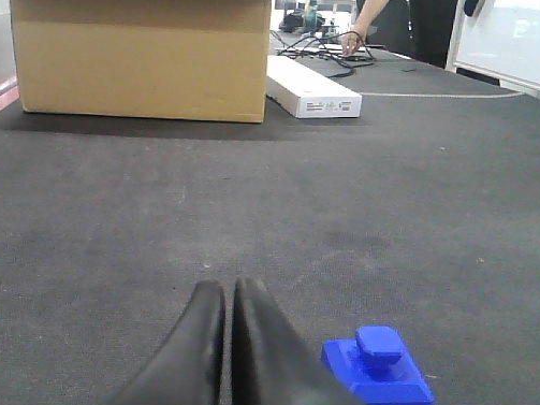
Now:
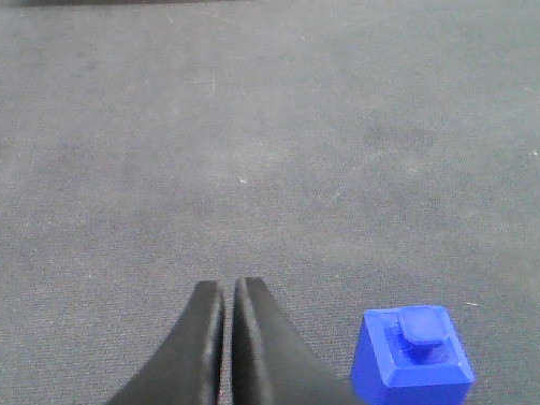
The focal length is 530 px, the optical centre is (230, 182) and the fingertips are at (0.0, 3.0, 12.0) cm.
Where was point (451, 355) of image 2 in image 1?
[409, 374]
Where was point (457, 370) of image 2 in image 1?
[417, 388]
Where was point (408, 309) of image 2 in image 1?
[365, 329]
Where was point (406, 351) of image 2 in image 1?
[365, 370]
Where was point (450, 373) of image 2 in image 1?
[409, 391]
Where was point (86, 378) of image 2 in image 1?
out of view
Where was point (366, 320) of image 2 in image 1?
[326, 349]
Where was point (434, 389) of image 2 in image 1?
out of view
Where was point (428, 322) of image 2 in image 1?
[385, 338]
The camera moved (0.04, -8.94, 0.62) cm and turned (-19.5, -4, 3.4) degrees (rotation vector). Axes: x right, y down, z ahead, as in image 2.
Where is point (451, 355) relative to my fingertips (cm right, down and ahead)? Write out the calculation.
In image 1: (409, 374)
Lens distortion: small
Corrected for the turn = (409, 374) rotated by (19.5, 4, -3.4) degrees = (445, 177)
Disparity in y = 177 - 355 = -178 px
Pixels from centre = 177 - 182 = -5 px
Depth = (focal length * move down - pixels from centre * move ahead) / disparity = (530 * (-8.94) - (-5) * 0.62) / (-178) = (-4738.2 - (-3.1)) / (-178) = -4735.1 / (-178) = 26.6 cm
Right of the camera = (x - centre x) * depth / focal length = (451 - 230) * 26.6 / 530 = 11.1 cm
Down from the camera = (y - centre y) * depth / focal length = (355 - 182) * 26.6 / 530 = 8.7 cm
From the fingertips = (right, down, depth) - fingertips = (11.1, 8.7, 26.6) - (0.0, 3.0, 12.0) = (11.1, 5.7, 14.6) cm
Is that point where the fingertips would close? no
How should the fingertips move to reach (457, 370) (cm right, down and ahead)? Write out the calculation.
In image 1: (417, 388)
Lens distortion: small
Corrected for the turn = (417, 388) rotated by (19.5, 4, -3.4) degrees = (452, 189)
Disparity in y = 189 - 370 = -181 px
Pixels from centre = 189 - 182 = 7 px
Depth = (focal length * move down - pixels from centre * move ahead) / disparity = (530 * (-8.94) - 7 * 0.62) / (-181) = (-4738.2 - 4.34) / (-181) = -4742.54 / (-181) = 26.2 cm
Right of the camera ≈ 11.1 cm
Down from the camera ≈ 9.2 cm
From the fingertips = (right, down, depth) - fingertips = (11.1, 9.2, 26.2) - (0.0, 3.0, 12.0) = (11.1, 6.2, 14.2) cm
Is that point where the fingertips would close? no
